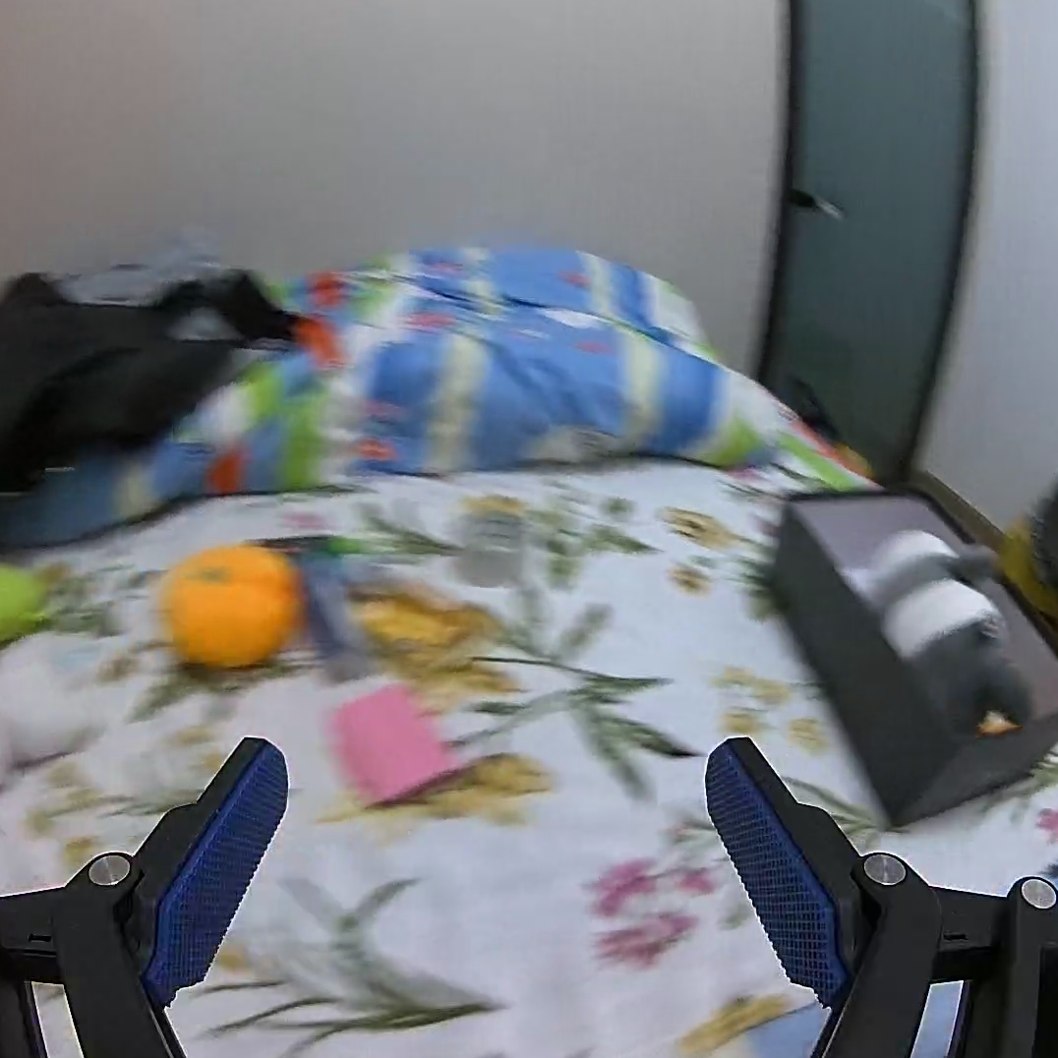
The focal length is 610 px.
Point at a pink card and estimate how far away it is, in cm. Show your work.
Pixel: (391, 752)
Edges: (341, 765), (428, 723)
Size in pixels = sqrt((428 - 341)^2 + (765 - 723)^2) = 97 px
True size: about 7.7 cm
Distance = focal length * true size / size in pixels = 610 * 7.7 / 97 = 48.4 cm
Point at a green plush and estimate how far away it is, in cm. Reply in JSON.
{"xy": [9, 606], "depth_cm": 51.5}
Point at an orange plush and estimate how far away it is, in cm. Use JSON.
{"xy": [233, 602], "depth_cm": 51.3}
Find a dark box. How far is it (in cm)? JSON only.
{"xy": [921, 766], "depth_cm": 35.0}
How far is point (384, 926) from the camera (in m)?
0.347
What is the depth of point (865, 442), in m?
1.792
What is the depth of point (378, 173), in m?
1.063
